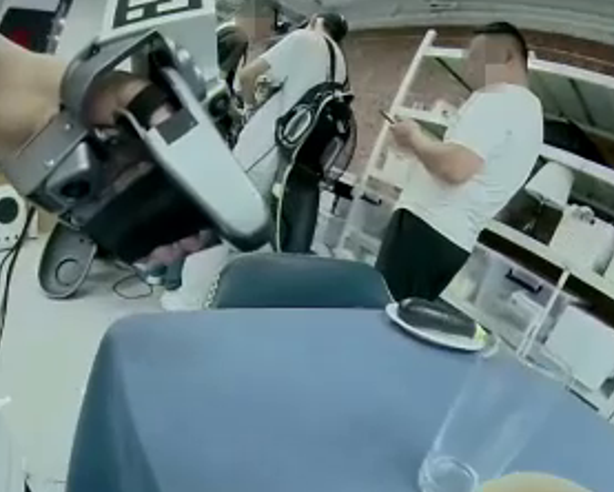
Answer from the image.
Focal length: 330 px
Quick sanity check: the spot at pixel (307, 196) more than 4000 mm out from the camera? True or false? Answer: false
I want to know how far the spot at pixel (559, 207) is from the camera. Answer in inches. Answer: around 50 in
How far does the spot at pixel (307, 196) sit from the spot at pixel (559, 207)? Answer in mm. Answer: around 1130 mm
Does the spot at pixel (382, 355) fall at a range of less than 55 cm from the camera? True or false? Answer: true
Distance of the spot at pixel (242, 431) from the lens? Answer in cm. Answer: around 22 cm
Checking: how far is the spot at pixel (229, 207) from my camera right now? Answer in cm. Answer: around 19 cm
